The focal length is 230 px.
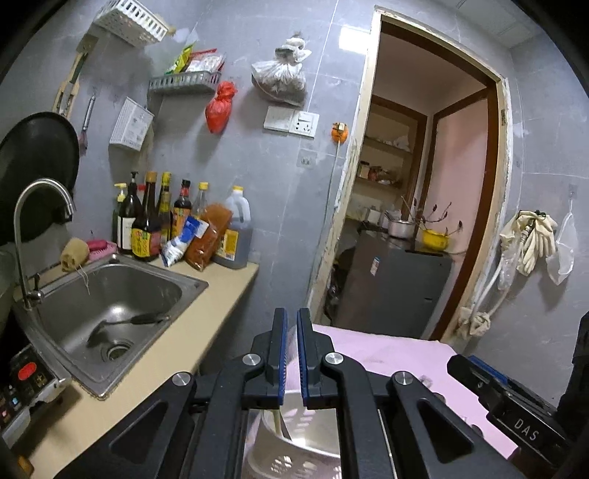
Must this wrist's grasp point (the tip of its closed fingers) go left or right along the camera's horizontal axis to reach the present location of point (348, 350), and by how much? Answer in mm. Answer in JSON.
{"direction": "right", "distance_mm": 117}

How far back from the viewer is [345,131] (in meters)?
0.64

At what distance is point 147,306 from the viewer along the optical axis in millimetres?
550

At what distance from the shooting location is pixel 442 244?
120.2cm

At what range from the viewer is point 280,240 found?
30.22 inches

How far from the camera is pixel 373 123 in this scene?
5.886 ft

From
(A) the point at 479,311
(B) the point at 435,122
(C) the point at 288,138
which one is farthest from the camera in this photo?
(B) the point at 435,122

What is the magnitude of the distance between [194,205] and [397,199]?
1.87 meters

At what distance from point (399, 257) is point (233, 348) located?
0.95m

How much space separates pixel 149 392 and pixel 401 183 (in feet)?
7.40

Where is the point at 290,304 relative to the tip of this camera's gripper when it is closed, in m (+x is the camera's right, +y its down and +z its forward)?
(-0.002, 0.144, 0.703)

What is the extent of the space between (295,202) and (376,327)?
959 mm

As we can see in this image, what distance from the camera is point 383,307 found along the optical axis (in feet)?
4.03

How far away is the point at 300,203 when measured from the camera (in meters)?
0.73

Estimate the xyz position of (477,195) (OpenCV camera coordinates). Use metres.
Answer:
(1.118, -0.371, 0.978)

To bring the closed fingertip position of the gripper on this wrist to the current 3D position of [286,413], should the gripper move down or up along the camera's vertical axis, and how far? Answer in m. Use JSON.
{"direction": "down", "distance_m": 0.116}

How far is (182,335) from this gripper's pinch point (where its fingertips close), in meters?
0.32

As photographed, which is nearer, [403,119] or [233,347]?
[233,347]

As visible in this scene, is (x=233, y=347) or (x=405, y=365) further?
(x=233, y=347)

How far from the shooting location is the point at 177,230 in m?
0.70

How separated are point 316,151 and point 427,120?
179.4 cm

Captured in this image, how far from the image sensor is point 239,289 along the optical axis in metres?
0.59

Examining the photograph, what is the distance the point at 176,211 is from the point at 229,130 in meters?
0.33

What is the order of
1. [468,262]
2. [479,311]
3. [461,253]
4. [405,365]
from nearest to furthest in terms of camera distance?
[405,365] → [479,311] → [468,262] → [461,253]

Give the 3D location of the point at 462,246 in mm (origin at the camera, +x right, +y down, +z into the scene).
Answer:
(1046, -63, 1099)

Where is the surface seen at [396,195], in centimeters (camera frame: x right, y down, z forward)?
(101.0, -59.3, 195.8)

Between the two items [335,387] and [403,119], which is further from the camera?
[403,119]
